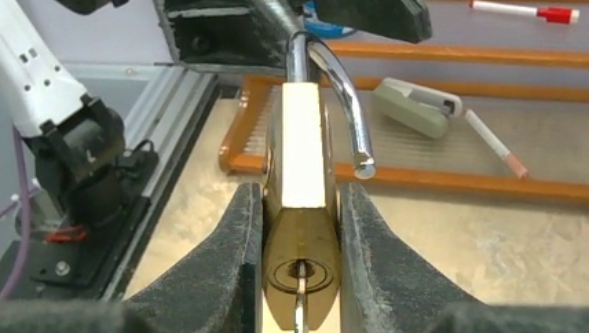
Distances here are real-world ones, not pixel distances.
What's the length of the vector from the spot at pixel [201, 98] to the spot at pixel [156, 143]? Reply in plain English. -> Around 4 inches, point to point.
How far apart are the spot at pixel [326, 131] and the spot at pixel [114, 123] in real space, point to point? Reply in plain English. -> Around 20 inches, point to point.
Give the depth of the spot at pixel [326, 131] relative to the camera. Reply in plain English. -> 5 inches, roughly.
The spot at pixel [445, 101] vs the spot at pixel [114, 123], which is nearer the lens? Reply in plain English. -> Looks like the spot at pixel [114, 123].
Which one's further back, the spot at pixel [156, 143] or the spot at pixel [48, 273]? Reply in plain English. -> The spot at pixel [156, 143], I'd say.
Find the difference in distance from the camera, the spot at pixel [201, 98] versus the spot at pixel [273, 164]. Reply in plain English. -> Roughly 28 inches farther from the camera.
